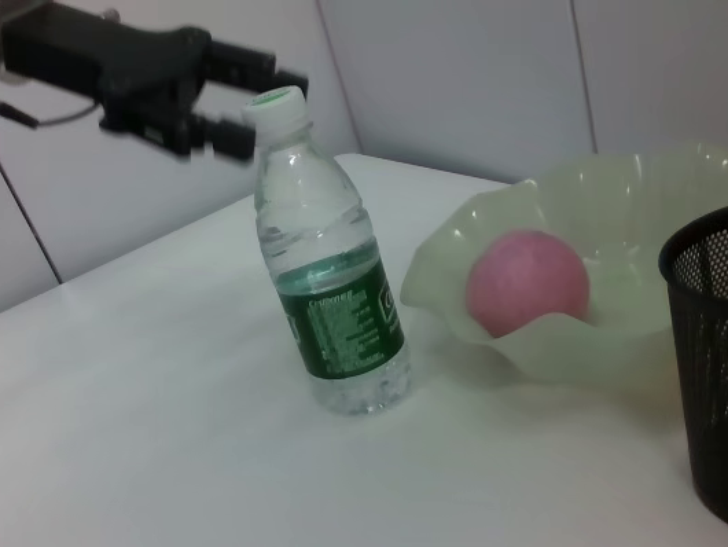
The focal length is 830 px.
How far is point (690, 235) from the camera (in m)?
0.32
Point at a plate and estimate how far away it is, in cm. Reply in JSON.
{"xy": [642, 206], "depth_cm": 52.0}
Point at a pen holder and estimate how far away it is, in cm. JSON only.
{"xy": [717, 373], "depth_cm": 28.9}
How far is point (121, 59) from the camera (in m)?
0.43
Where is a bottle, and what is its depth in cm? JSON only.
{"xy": [333, 289], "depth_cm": 42.6}
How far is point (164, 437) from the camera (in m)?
0.51
